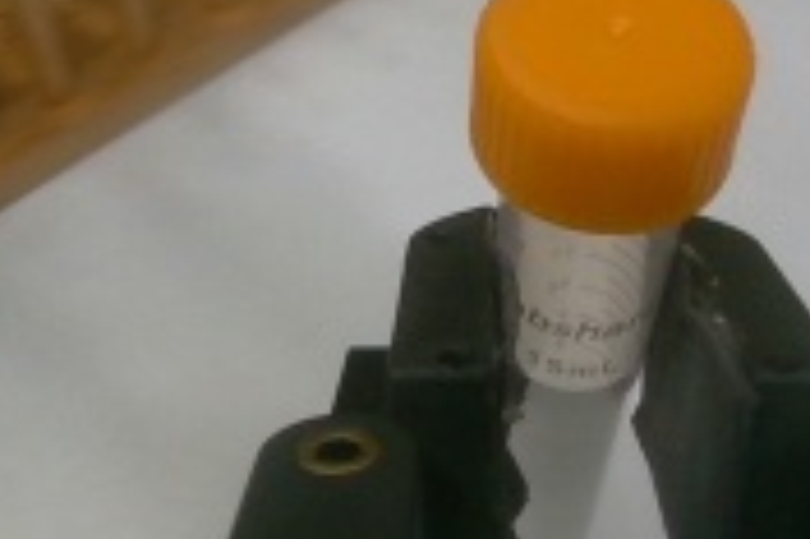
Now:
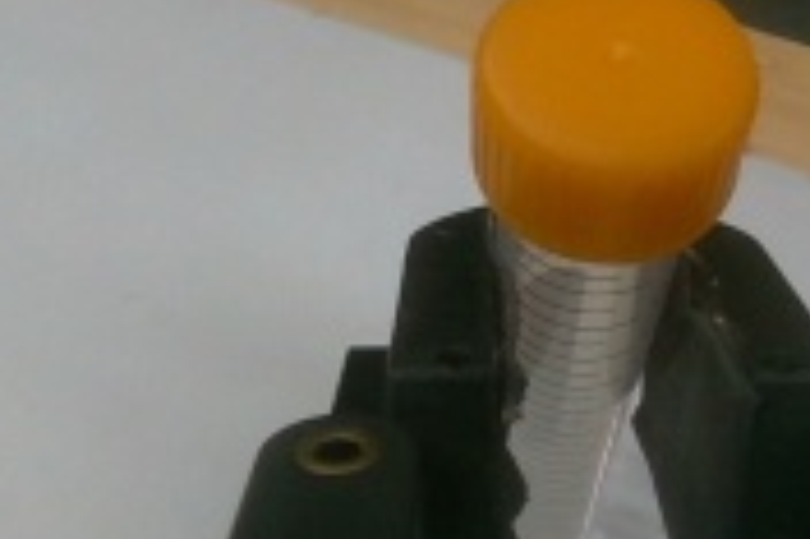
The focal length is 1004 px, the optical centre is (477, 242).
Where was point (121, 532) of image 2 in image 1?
hidden
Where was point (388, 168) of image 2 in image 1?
out of view
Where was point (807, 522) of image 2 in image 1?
on the gripper
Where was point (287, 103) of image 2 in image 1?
out of view
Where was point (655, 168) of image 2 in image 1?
moved
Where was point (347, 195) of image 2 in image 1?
out of view
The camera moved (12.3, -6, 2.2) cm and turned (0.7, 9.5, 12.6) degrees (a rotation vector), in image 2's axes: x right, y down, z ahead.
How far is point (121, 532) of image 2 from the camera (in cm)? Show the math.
Match in image 1: hidden, so can't triangulate
Estimated depth ≈ 26.1 cm
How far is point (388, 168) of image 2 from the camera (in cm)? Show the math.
Match in image 1: out of view, so can't triangulate
Estimated depth ≈ 34.8 cm
